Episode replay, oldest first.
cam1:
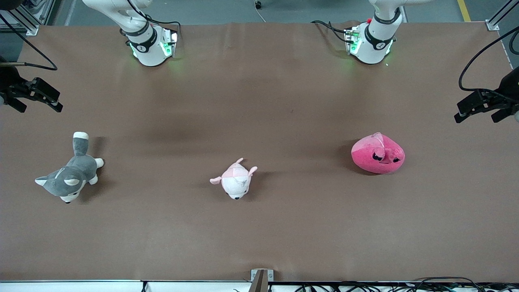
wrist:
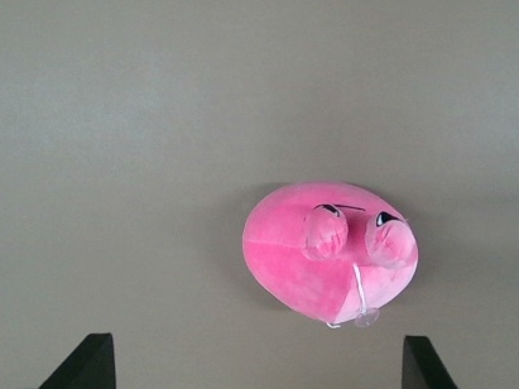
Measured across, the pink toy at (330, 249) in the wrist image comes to 0.163 meters.
